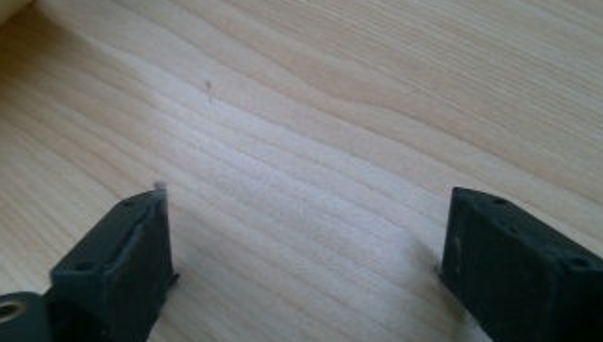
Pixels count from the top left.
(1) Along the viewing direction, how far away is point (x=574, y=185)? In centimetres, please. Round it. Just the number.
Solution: 13
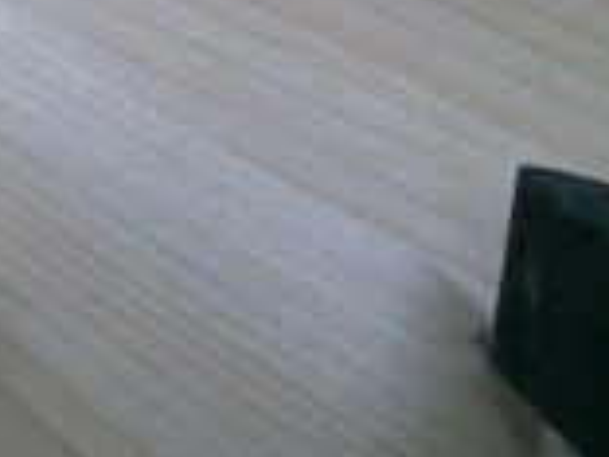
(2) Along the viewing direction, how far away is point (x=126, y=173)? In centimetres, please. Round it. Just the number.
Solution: 12
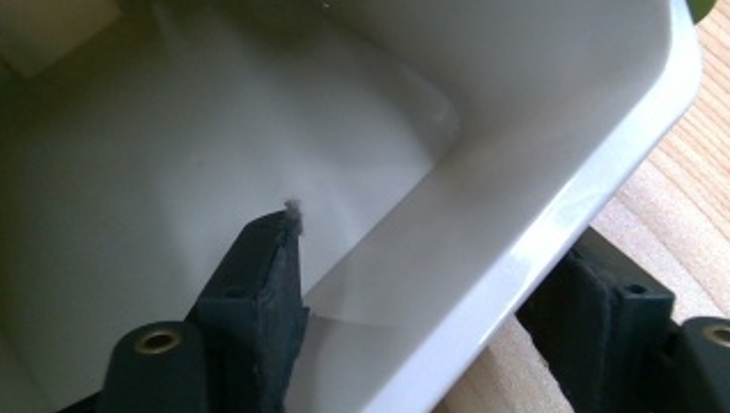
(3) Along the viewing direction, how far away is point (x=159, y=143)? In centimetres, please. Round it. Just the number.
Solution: 15
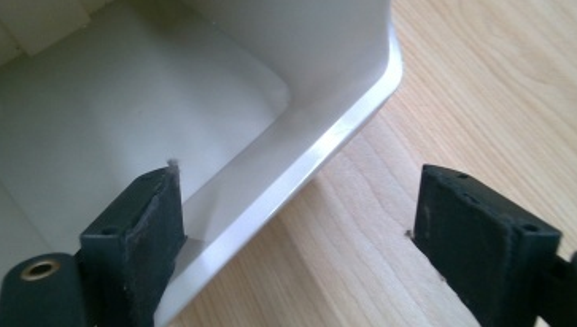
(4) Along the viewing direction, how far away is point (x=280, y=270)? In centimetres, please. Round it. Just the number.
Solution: 15
